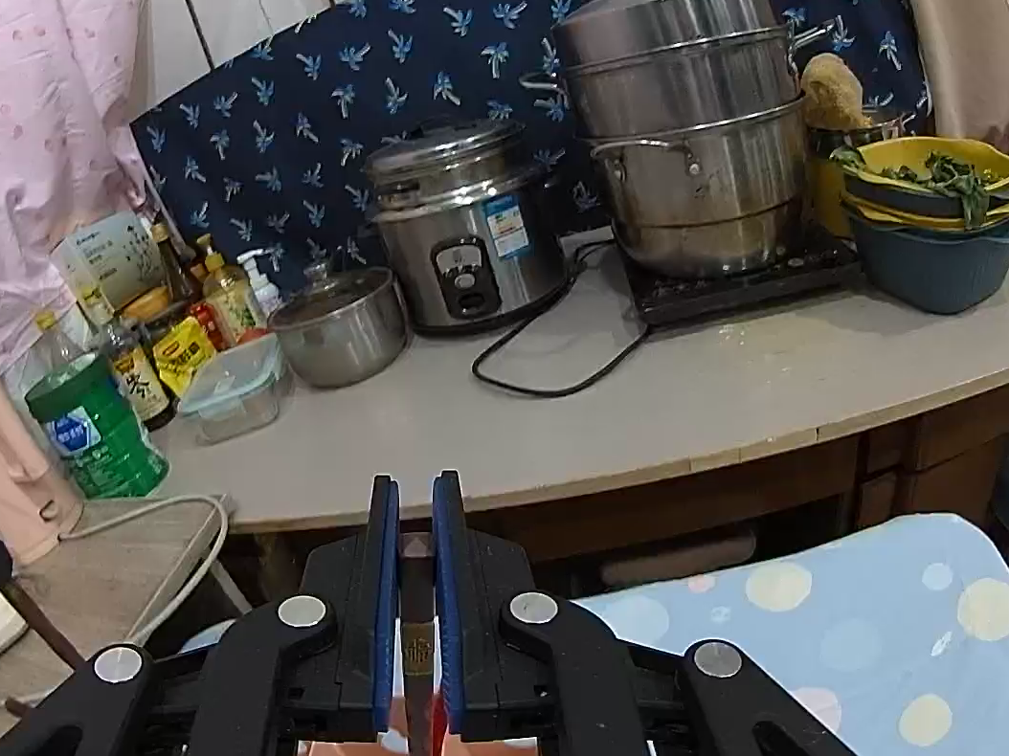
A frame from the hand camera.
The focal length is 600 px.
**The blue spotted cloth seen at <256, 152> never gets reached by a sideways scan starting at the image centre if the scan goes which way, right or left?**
right

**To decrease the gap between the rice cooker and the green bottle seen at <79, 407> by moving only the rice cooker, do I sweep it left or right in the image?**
left

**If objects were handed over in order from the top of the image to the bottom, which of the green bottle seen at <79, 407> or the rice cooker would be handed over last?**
the green bottle

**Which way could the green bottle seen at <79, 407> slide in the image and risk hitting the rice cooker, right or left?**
right

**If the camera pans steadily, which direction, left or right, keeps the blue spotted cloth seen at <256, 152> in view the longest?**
left

